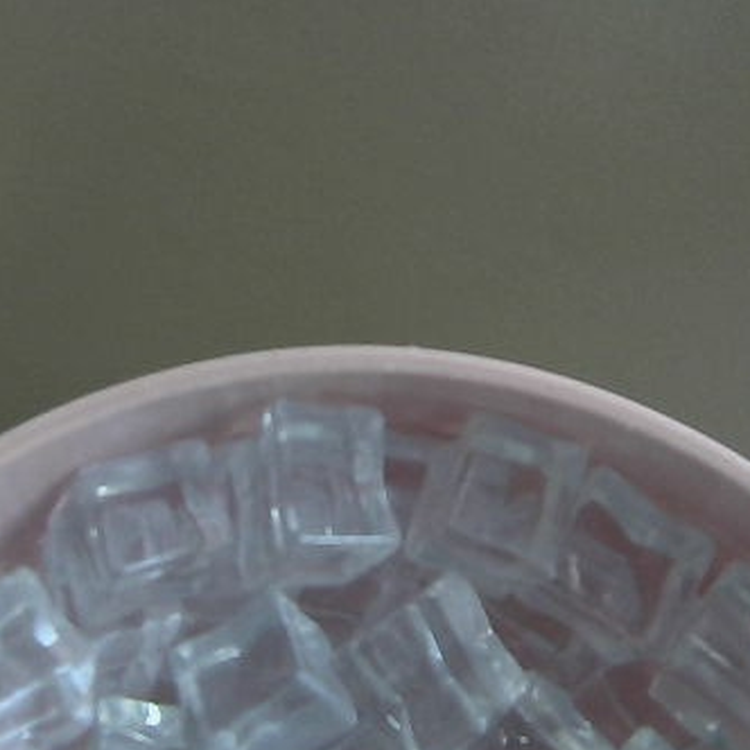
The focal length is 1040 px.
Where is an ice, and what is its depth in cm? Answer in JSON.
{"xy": [260, 692], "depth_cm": 18.1}
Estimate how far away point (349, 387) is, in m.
0.153
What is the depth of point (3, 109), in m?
0.249
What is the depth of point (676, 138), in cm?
25.0
